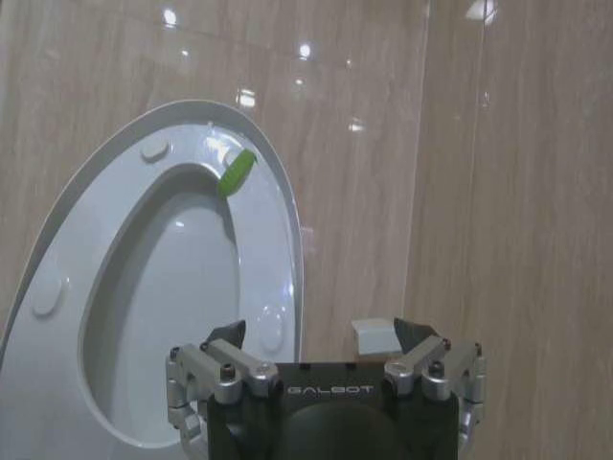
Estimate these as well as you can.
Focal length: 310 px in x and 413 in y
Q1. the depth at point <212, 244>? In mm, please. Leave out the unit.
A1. 506

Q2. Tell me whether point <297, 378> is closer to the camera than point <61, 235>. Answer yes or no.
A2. Yes

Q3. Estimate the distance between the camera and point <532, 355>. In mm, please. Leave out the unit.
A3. 392

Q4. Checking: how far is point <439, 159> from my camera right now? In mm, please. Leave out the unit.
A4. 701

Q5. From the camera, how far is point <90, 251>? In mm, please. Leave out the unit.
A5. 427

